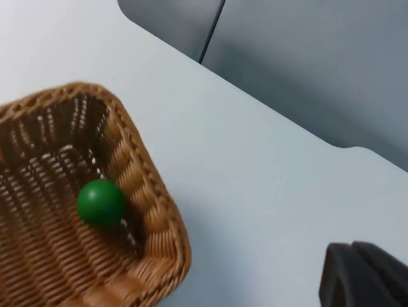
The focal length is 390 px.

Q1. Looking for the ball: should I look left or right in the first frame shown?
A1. left

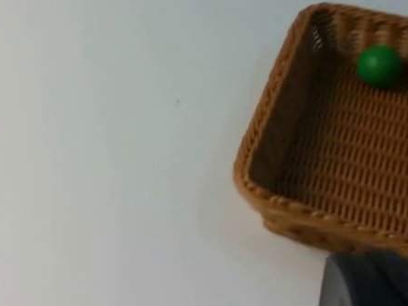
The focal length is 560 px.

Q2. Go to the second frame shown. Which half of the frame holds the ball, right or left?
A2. right

